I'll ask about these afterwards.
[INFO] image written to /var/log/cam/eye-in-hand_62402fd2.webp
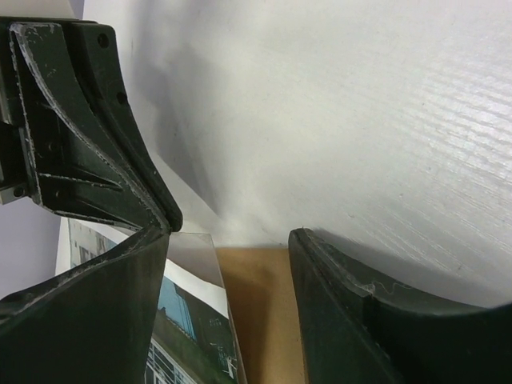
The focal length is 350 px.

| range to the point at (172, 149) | 24.4 cm. |
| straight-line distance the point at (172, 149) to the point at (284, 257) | 12.7 cm. |
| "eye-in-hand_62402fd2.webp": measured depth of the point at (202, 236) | 21.3 cm. |
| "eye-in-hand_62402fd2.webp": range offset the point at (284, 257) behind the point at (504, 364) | 11.9 cm. |
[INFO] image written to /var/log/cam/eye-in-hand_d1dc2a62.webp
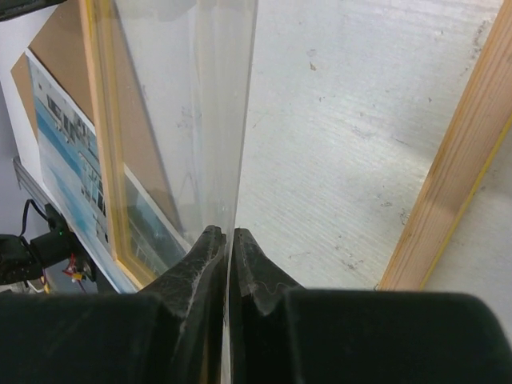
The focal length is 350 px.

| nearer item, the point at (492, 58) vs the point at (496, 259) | The point at (492, 58). |
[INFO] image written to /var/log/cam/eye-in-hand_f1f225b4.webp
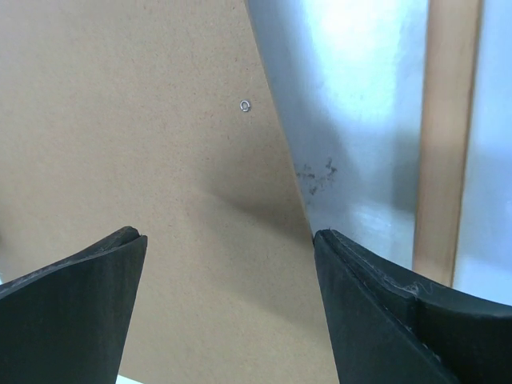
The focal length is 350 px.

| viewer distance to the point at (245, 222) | 18.3 cm. |
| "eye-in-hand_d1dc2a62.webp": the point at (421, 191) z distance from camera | 18.0 cm. |
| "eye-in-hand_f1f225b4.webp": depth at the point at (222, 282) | 20.4 cm. |
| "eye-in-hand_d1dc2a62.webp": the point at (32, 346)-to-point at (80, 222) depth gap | 54.9 cm. |
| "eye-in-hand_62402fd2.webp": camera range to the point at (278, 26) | 16.2 cm. |
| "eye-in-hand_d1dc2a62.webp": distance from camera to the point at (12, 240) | 59.0 cm. |
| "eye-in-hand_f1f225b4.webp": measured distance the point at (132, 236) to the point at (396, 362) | 10.0 cm. |
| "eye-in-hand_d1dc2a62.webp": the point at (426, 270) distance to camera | 19.2 cm. |
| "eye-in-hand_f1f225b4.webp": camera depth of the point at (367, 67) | 15.4 cm. |
